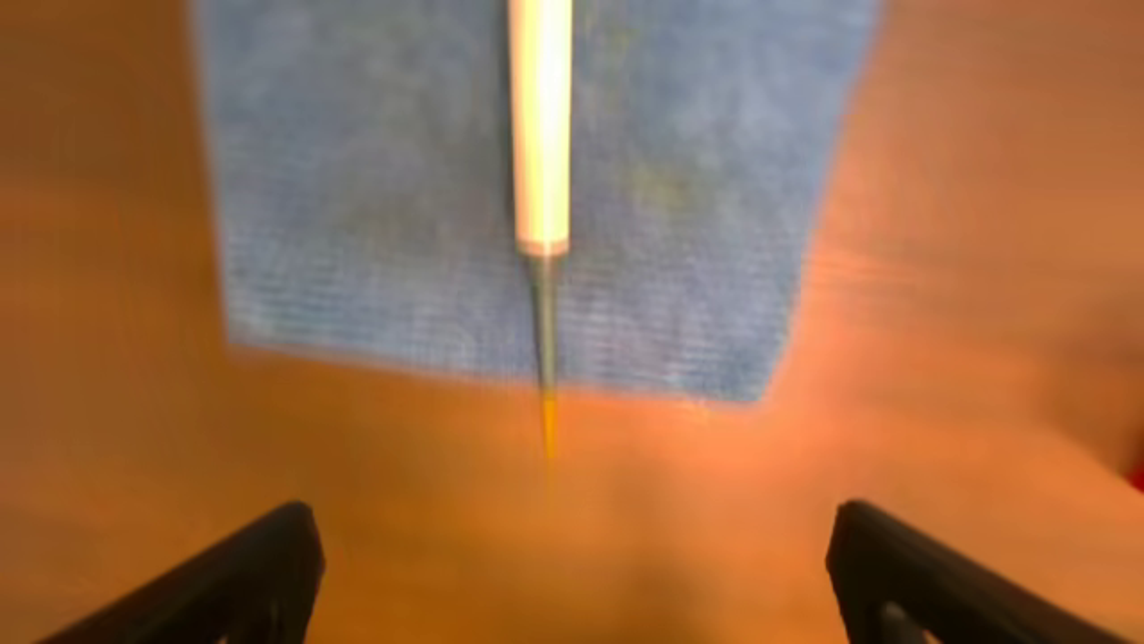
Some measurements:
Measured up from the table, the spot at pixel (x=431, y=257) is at 0cm.
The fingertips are 22cm off the table.
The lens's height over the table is 29cm.
